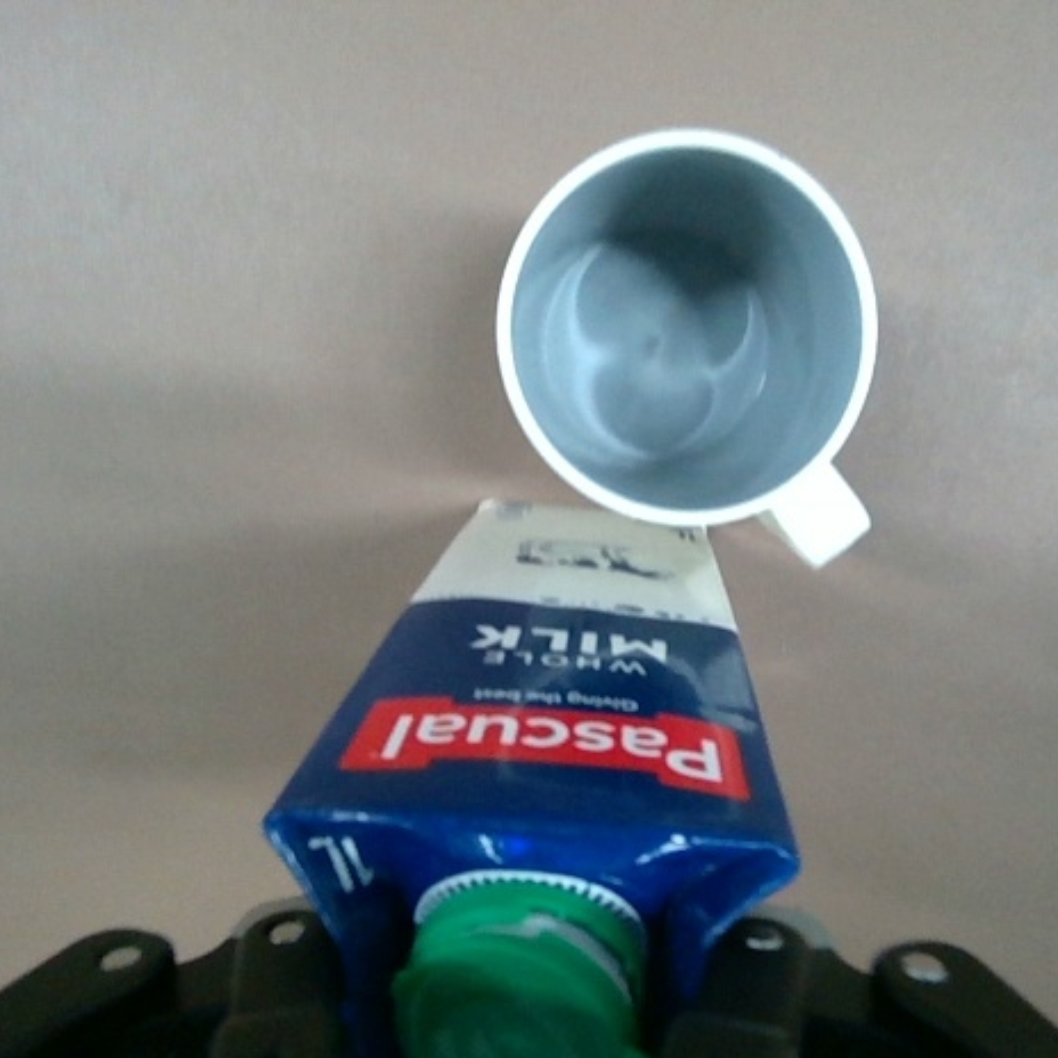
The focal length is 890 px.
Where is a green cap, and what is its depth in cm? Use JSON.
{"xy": [516, 993], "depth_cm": 10.6}
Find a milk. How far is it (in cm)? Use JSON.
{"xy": [541, 744], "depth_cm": 12.4}
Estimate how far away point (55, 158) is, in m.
0.268
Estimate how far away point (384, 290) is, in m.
0.277
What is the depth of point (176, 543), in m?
0.293
